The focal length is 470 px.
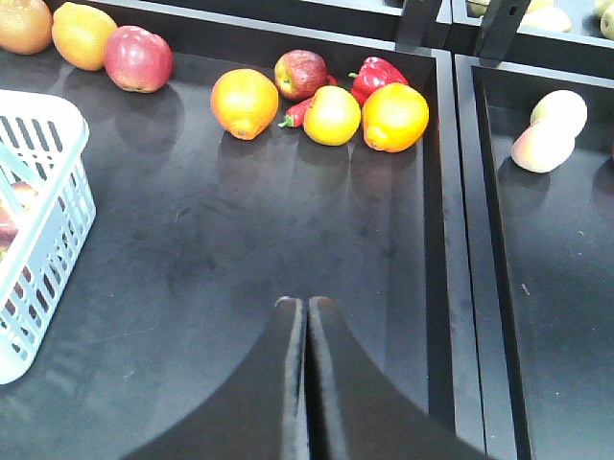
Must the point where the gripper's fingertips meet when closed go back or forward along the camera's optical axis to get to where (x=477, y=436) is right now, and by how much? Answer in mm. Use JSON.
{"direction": "forward", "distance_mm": 283}

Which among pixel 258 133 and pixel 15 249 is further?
pixel 258 133

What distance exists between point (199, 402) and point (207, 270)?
0.481ft

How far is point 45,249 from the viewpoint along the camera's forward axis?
452 millimetres

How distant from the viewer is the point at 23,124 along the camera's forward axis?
0.512m

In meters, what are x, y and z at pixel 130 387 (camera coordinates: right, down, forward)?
(-0.170, 0.167, 0.463)

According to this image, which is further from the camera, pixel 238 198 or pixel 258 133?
pixel 258 133

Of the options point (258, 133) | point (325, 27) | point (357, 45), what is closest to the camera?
point (258, 133)

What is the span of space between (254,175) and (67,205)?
0.782 feet

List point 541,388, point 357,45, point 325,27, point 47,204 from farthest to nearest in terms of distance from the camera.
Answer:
point 325,27, point 357,45, point 541,388, point 47,204

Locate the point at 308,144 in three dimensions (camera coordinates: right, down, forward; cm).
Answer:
(0.1, -10.3, 69.3)

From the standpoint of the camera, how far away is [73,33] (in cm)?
69.0

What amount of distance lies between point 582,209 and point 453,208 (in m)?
0.230

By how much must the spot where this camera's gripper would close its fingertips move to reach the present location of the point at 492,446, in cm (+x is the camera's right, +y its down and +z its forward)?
(15.3, 16.2, 28.0)

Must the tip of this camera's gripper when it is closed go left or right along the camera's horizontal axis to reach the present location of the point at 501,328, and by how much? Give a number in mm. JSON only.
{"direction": "right", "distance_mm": 188}

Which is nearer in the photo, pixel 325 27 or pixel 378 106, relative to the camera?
pixel 378 106

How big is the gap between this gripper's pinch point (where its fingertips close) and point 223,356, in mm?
397

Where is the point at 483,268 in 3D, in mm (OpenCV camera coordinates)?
(186, 57, 509)

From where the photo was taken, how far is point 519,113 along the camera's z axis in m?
0.776

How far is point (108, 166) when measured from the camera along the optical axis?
635mm

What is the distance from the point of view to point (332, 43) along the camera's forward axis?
74.4 centimetres

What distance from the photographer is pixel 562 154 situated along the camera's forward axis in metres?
0.647

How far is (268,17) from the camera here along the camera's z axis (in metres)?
0.835

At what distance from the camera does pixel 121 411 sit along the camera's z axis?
0.450 m

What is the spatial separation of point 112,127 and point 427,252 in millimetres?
465

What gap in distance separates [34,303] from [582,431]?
54.0 cm

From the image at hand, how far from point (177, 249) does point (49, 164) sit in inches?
6.66
